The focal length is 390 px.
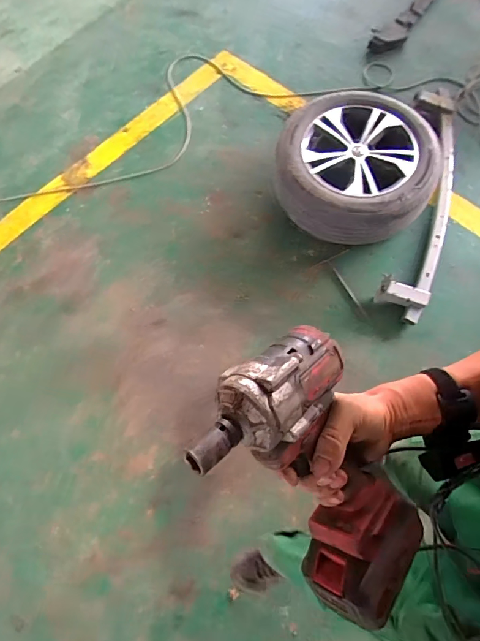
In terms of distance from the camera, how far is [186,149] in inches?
66.54

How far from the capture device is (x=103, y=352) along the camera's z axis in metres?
1.524

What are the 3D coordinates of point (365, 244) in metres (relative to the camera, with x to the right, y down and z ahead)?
(0.499, -0.300, 1.528)

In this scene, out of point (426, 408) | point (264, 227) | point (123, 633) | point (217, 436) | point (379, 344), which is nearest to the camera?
point (217, 436)

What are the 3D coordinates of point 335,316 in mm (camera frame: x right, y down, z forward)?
(359, -15, 1452)

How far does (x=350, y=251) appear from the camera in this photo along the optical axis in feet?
5.040

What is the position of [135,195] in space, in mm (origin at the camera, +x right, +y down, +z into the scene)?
(-453, -540, 1662)

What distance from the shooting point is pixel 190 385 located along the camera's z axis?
4.453ft

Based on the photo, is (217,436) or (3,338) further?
(3,338)

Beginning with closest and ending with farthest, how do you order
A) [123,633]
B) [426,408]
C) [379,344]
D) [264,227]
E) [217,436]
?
[217,436]
[426,408]
[123,633]
[379,344]
[264,227]

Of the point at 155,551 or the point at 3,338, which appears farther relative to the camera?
the point at 3,338

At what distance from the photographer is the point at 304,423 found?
306 mm

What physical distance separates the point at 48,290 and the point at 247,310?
2.528 ft

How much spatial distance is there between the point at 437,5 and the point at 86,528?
2883 mm

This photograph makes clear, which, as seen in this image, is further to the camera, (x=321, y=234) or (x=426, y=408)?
(x=321, y=234)

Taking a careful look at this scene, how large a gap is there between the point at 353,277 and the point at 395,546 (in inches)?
48.10

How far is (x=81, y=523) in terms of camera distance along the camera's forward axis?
123.8cm

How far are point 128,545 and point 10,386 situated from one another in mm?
724

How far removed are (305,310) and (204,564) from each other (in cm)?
91.3

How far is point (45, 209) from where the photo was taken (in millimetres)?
1627

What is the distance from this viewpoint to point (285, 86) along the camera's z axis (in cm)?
184.4

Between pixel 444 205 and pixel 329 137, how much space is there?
549 mm

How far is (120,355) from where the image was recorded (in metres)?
1.510
